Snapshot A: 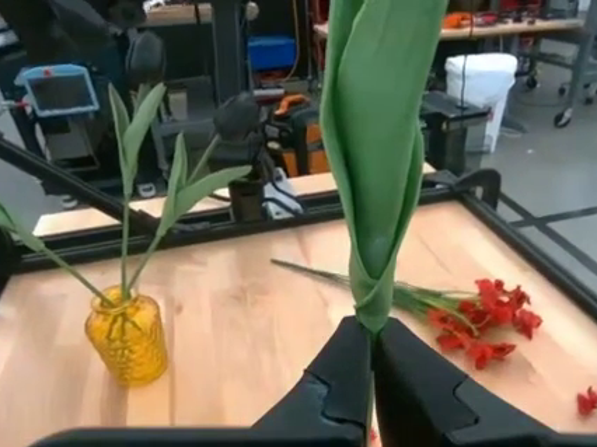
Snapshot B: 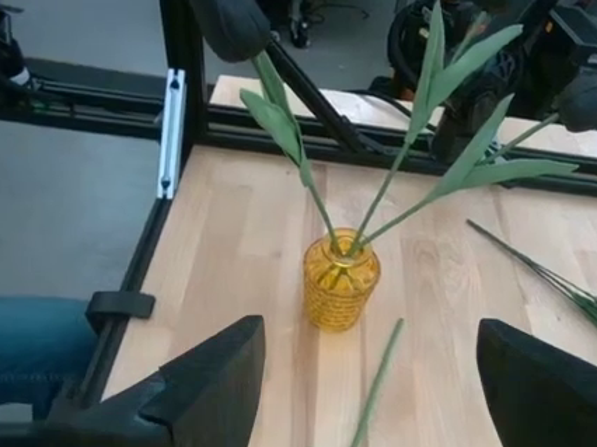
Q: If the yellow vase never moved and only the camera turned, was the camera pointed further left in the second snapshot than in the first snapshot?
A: yes
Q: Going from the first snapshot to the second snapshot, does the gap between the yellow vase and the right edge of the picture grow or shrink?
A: shrink
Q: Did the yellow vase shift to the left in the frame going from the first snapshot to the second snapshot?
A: no
